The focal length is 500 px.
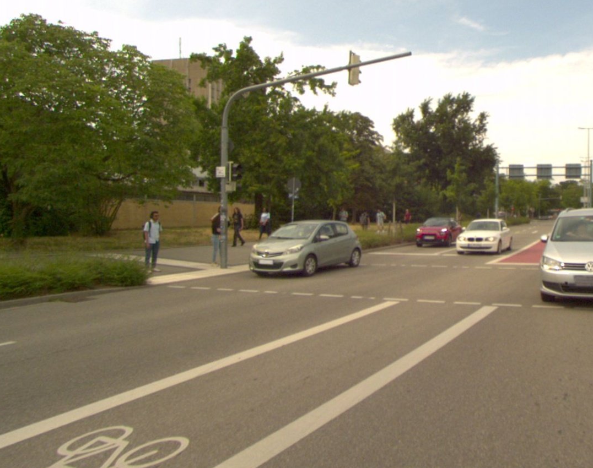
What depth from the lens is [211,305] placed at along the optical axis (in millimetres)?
10540

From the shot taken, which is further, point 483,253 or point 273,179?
point 273,179

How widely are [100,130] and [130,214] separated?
2195 centimetres

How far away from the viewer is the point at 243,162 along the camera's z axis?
2972cm

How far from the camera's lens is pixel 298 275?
13287 mm

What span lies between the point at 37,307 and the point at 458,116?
6690 centimetres

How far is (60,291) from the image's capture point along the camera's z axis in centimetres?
1205

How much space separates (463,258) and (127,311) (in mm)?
11671

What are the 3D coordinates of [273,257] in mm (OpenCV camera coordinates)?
(-404, 613, 13489)

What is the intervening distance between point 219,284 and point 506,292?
24.2 ft

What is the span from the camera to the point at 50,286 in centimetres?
1194

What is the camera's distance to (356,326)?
786cm

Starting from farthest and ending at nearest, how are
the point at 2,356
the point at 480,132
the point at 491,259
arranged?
the point at 480,132 → the point at 491,259 → the point at 2,356

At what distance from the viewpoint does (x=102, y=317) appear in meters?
9.96

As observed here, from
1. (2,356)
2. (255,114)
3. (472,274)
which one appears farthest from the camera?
(255,114)

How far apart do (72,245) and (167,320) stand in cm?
1468

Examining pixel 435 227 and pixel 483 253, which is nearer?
pixel 483 253

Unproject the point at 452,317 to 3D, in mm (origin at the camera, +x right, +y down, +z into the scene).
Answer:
(2554, 1370, 7773)

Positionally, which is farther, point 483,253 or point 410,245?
point 410,245

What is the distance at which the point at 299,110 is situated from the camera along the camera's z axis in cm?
3543

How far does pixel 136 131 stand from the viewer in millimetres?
17683

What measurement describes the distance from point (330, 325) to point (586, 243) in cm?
492

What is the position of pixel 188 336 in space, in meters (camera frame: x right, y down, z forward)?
(-1.44, 1.50, 8.10)
